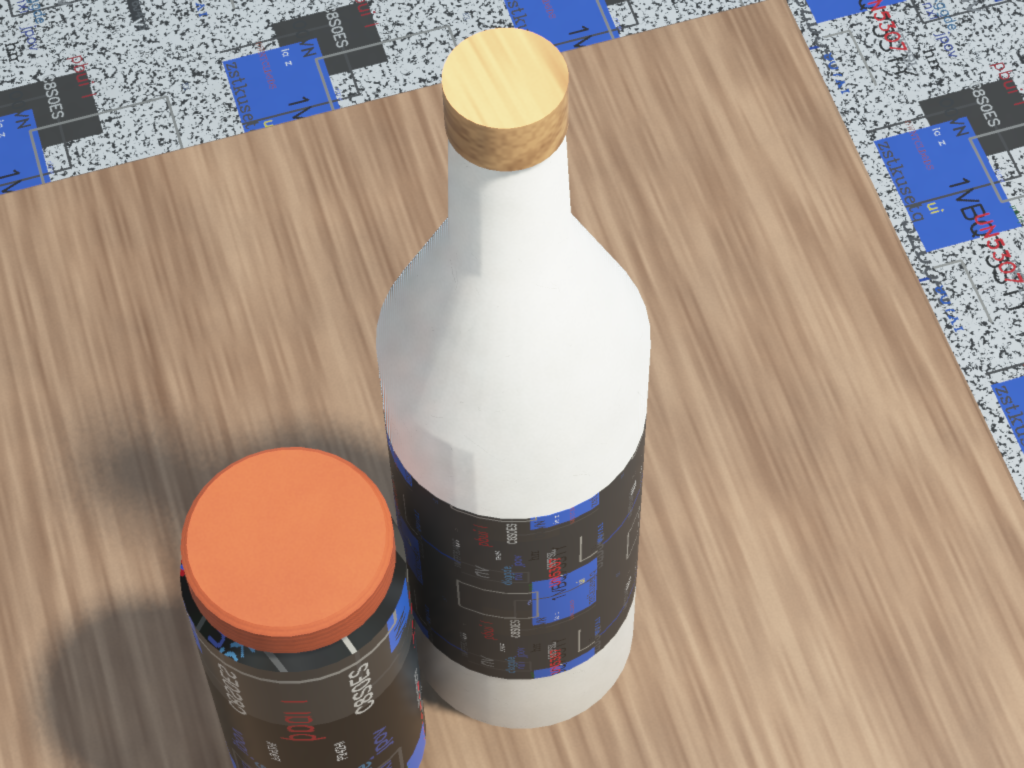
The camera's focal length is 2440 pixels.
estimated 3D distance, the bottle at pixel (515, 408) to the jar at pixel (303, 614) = 0.086 metres
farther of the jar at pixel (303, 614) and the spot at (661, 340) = the spot at (661, 340)
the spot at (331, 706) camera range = 0.711 metres
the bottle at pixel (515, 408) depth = 0.645 metres
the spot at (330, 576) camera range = 0.679 metres
